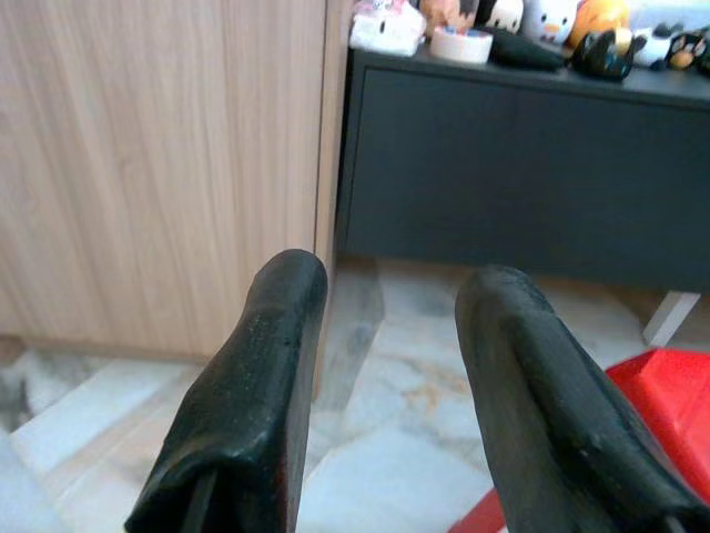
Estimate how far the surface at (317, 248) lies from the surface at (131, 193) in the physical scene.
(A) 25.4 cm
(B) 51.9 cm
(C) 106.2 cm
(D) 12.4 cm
A
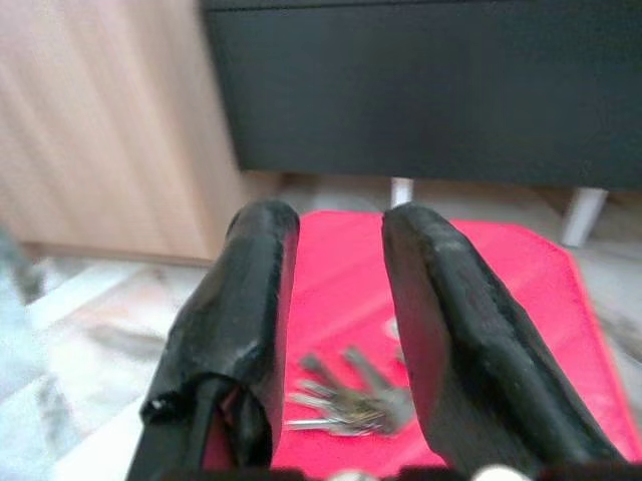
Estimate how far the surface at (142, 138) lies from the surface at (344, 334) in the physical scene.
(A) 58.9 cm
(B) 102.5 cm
A
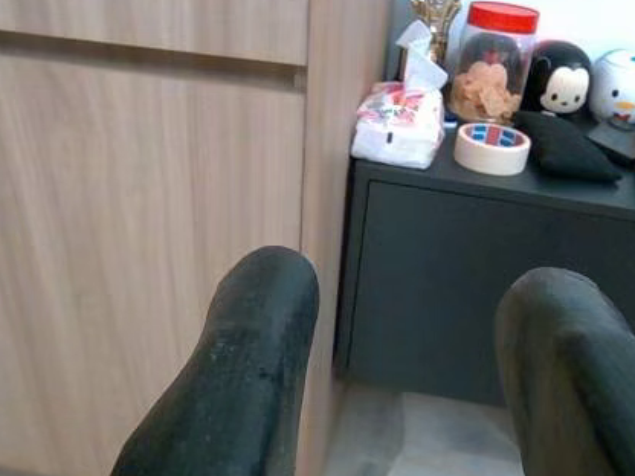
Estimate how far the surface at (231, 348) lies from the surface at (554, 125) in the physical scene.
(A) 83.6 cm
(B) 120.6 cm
A
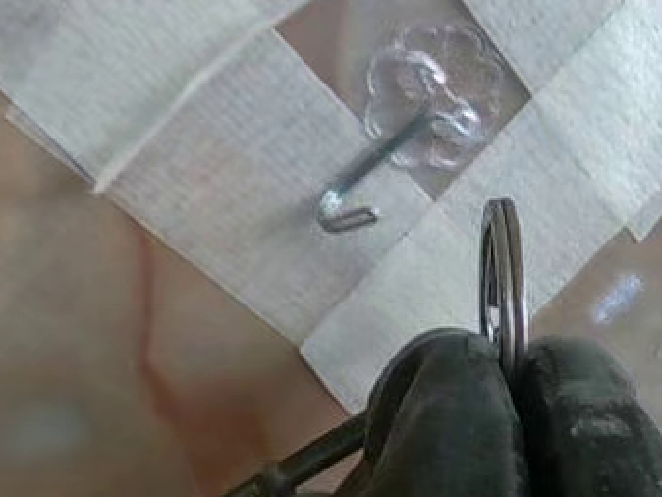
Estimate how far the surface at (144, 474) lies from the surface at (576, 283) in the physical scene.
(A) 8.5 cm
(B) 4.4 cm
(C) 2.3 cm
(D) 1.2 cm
A
